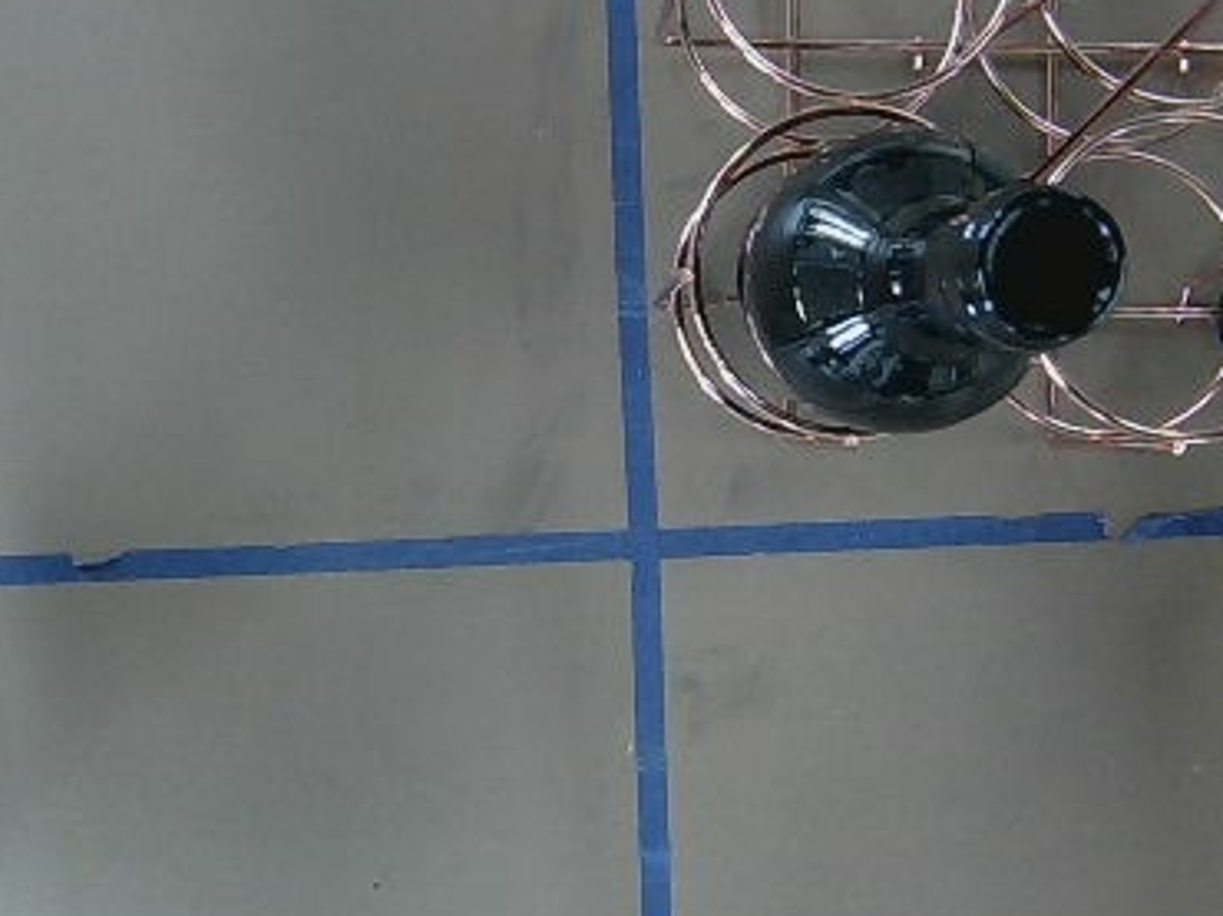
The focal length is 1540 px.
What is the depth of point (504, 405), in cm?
51.1
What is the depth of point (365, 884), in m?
0.509
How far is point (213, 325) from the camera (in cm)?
51.0
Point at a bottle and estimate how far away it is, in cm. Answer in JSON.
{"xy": [907, 276], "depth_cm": 31.3}
